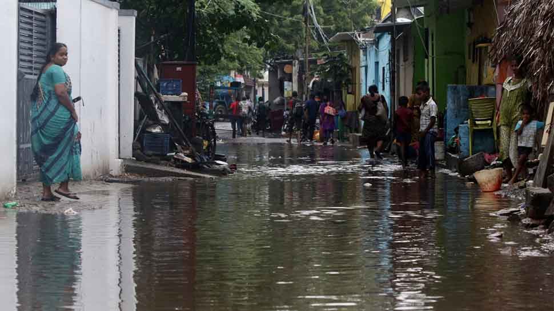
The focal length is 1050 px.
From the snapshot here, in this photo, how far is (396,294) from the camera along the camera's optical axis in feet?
23.1

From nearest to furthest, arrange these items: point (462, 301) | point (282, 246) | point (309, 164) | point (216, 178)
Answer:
point (462, 301) < point (282, 246) < point (216, 178) < point (309, 164)

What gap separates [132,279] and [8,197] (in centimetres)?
550

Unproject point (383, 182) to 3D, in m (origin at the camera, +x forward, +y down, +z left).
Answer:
(17.39, 0.45, -1.77)

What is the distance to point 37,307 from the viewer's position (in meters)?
6.59

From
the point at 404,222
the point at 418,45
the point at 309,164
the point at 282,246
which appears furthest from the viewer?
the point at 418,45

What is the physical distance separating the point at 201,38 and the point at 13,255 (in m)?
22.9

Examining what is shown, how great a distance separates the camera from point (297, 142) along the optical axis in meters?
36.6

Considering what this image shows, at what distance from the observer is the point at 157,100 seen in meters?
20.0

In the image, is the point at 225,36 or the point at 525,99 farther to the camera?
the point at 225,36

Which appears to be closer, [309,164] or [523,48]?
[523,48]

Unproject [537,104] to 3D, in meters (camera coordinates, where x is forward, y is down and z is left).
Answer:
(15.63, -0.76, -3.89)

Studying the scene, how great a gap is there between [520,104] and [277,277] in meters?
8.59

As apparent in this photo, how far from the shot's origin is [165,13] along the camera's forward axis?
96.0 feet

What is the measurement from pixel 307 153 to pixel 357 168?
7131 millimetres

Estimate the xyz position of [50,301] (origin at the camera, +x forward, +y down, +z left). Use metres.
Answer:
(6.79, 0.94, 1.47)

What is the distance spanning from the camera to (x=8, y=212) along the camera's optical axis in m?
11.7

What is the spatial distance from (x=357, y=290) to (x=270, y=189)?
8702 millimetres

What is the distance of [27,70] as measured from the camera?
14.5 meters

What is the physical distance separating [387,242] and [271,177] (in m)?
9.04

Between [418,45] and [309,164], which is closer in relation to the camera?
[309,164]

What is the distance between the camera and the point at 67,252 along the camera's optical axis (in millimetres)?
8875

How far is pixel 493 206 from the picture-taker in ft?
42.8
